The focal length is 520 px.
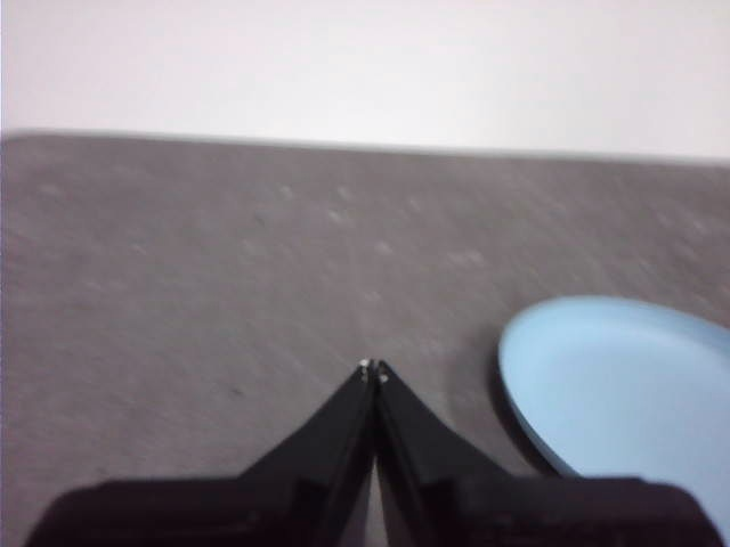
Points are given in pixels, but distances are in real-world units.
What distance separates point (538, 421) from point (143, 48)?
2.146 feet

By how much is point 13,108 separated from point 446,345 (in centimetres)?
66.7

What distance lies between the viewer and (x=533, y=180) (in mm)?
697

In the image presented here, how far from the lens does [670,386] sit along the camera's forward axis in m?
0.335

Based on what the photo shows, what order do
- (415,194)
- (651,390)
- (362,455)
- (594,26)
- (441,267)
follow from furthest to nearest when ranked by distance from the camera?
(594,26)
(415,194)
(441,267)
(651,390)
(362,455)

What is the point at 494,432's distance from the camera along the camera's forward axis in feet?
0.960

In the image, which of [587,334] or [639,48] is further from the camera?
[639,48]

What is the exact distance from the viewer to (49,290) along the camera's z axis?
1.224 ft

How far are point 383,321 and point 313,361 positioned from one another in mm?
69

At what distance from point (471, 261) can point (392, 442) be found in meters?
0.395

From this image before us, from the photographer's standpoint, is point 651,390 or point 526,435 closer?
point 526,435

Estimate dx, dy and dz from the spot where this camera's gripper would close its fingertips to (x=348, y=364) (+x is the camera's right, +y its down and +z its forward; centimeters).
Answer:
(-1.6, 3.1, 20.0)

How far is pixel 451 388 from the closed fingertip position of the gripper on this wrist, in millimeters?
201

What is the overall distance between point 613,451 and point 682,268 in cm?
29.9

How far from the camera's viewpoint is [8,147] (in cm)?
62.3

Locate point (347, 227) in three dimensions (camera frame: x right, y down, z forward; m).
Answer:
(-0.026, -0.047, 0.515)

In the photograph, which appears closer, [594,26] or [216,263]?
[216,263]

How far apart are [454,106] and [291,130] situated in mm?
242

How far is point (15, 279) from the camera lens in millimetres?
380

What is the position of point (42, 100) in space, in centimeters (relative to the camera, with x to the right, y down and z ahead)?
(-43.2, -22.7, 67.9)

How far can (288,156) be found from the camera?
0.689 meters

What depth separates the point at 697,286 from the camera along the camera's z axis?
47.6 cm

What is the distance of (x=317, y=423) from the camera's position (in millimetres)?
97

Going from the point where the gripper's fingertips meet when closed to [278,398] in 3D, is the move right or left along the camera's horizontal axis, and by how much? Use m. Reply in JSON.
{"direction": "left", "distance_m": 0.055}

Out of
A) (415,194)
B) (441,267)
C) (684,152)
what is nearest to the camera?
(441,267)

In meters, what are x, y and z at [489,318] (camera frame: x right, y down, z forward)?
(0.089, 0.034, 0.396)

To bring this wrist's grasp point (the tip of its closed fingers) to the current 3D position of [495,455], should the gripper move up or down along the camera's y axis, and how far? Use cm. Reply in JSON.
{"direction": "down", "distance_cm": 7.0}
